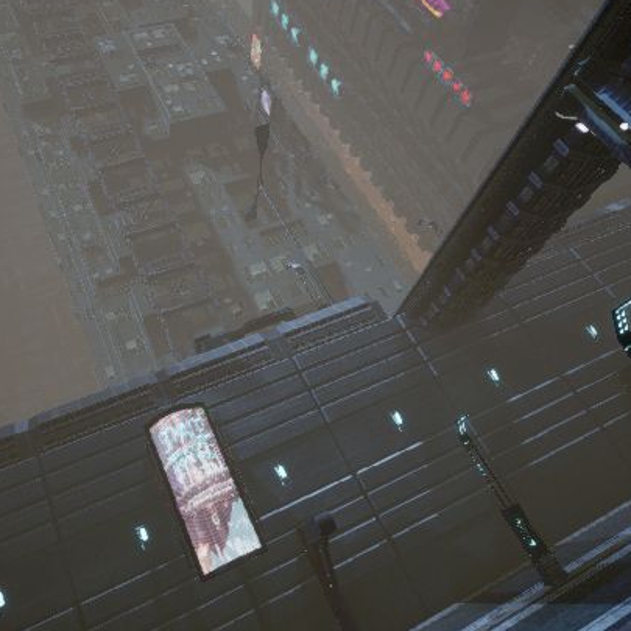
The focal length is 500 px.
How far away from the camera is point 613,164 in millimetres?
17688

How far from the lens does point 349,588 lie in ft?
64.0

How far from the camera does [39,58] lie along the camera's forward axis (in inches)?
2037

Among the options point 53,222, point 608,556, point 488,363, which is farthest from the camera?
point 53,222

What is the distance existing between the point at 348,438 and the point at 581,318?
49.2 feet

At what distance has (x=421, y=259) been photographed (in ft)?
266

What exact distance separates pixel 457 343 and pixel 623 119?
13.1 metres

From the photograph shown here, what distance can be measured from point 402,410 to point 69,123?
138ft

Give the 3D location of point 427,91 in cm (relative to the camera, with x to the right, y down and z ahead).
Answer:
(1184, -2448, 5797)

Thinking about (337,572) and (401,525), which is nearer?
(337,572)

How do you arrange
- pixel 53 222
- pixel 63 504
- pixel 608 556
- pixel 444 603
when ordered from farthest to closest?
1. pixel 53 222
2. pixel 444 603
3. pixel 63 504
4. pixel 608 556

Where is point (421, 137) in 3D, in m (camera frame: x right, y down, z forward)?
(11.83, -20.50, 61.08)

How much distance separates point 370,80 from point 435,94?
9.24 metres

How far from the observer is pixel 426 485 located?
869 inches

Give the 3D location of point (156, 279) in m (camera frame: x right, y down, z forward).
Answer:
(-12.73, -2.83, 38.41)

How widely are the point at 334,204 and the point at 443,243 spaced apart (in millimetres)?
28794

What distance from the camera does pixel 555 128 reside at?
1654 centimetres

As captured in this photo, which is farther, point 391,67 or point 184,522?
point 391,67

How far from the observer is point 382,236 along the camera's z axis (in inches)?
3151

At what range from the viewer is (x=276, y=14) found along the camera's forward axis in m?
74.9

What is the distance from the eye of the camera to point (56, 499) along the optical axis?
1839 centimetres

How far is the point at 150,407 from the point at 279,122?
131 ft

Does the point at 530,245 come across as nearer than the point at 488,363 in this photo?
Yes
